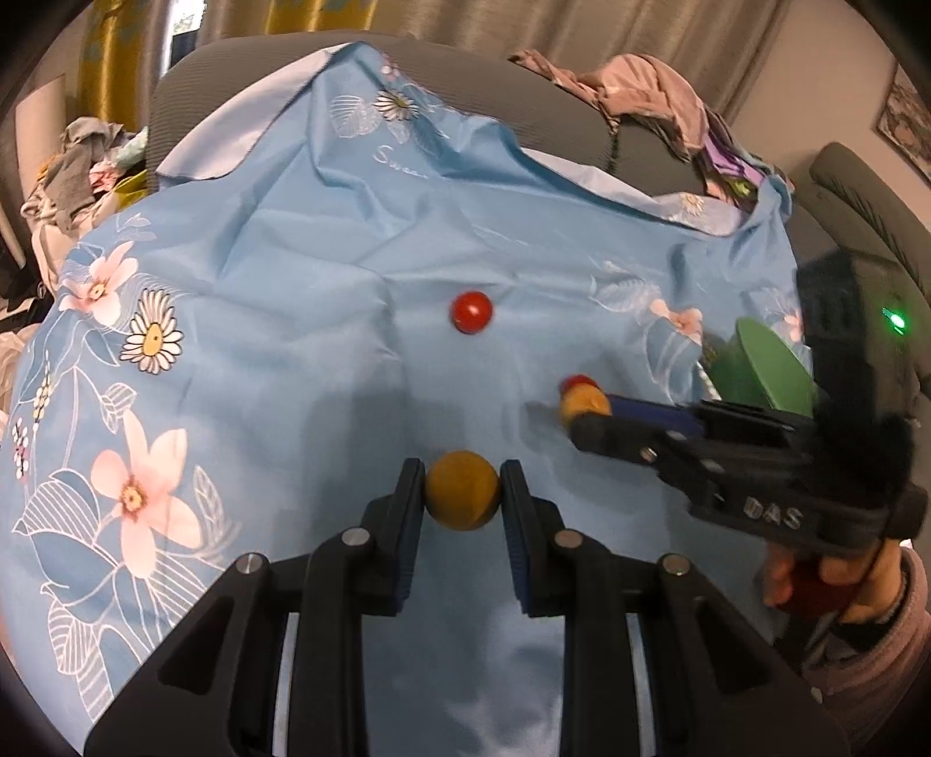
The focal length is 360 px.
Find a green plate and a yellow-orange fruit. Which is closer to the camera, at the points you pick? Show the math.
Green plate: pixel (767, 366), depth ~ 25.0 cm
Yellow-orange fruit: pixel (462, 491), depth ~ 10.3 cm
Compare the depths: 10.3 < 25.0
Closer to the camera: yellow-orange fruit
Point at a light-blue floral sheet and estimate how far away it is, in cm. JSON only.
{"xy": [279, 303], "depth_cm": 21.0}
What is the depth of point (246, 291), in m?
0.21
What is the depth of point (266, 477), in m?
0.16
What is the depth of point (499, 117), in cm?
42.0
